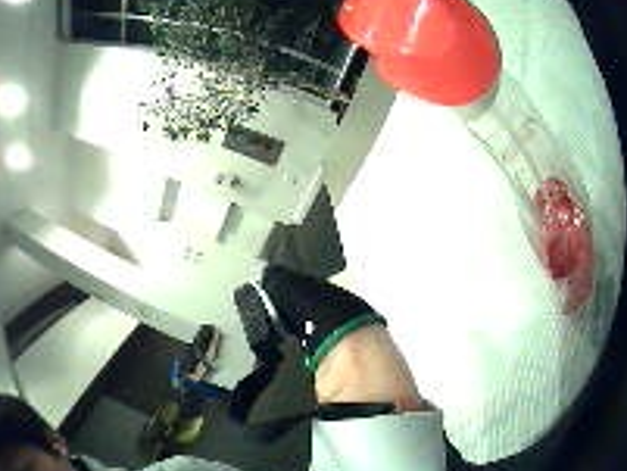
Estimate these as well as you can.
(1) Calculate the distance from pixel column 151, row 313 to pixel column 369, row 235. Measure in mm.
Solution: 3045
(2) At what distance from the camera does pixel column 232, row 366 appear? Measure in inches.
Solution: 100.5
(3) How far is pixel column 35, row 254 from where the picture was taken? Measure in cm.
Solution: 193.9
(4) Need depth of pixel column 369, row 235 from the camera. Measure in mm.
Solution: 535
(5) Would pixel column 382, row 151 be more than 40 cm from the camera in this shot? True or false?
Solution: True
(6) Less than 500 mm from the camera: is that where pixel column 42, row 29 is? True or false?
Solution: False
